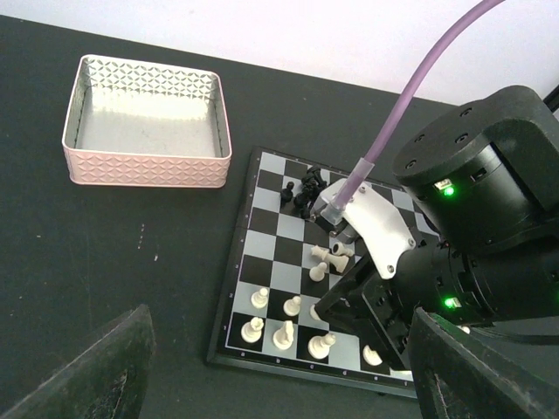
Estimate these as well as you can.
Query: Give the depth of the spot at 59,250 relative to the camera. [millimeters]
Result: Somewhere near 319 mm.
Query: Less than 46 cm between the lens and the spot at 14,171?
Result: Yes
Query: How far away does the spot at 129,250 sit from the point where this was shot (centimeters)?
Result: The spot at 129,250 sits about 33.8 cm away.
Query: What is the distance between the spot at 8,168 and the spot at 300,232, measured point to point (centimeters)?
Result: Around 31.9 cm.
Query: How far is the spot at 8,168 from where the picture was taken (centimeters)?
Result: About 35.5 cm from the camera.
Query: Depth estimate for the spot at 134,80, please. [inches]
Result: 18.2 in, roughly.
